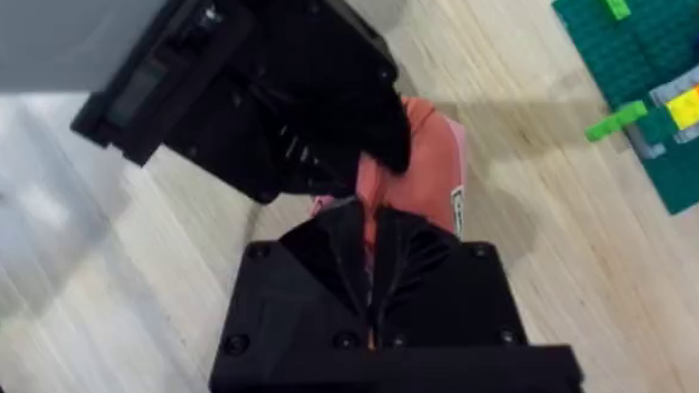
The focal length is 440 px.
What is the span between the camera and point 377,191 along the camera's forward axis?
21.1 cm

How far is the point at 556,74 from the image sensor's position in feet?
0.911

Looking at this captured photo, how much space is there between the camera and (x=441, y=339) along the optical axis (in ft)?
0.434

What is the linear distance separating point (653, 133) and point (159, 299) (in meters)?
0.336

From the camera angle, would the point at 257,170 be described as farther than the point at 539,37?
No

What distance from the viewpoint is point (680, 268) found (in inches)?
11.23

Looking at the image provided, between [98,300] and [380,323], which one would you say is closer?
[380,323]

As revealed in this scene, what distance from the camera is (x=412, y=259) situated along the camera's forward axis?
6.58 inches

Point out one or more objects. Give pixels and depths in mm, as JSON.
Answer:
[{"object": "pink fabric", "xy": [434, 170], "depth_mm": 236}, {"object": "baseplate", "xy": [652, 110], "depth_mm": 225}]

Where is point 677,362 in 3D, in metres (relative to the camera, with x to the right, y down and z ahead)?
(0.225, 0.114, 0.294)

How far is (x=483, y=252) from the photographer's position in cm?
16.1

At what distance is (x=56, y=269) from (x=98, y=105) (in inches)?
9.62

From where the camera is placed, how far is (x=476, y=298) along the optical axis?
144mm

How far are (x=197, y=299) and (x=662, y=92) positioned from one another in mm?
322

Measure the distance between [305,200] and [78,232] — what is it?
6.71 inches

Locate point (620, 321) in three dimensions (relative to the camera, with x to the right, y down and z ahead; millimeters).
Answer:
(185, 85, 295)

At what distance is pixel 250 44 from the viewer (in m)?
0.154

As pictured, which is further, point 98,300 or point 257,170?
point 98,300
